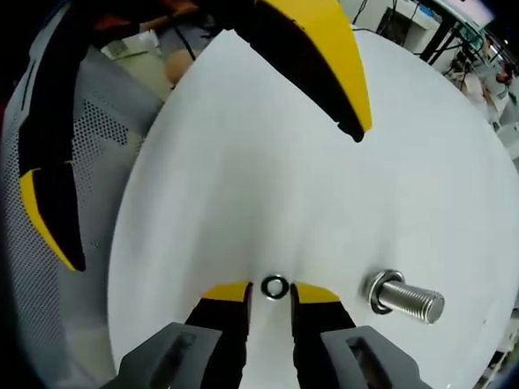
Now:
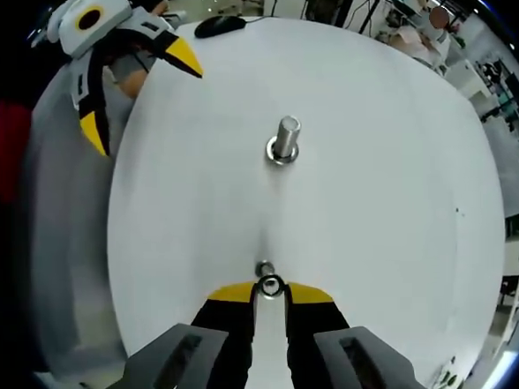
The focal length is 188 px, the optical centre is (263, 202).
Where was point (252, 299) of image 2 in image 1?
on the gripper
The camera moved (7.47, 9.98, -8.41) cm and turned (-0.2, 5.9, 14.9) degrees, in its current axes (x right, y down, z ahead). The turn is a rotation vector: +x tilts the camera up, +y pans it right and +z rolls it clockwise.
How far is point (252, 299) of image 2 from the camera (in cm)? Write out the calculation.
In image 1: it moves with the camera, so can't triangulate
Estimated depth ≈ 8.6 cm
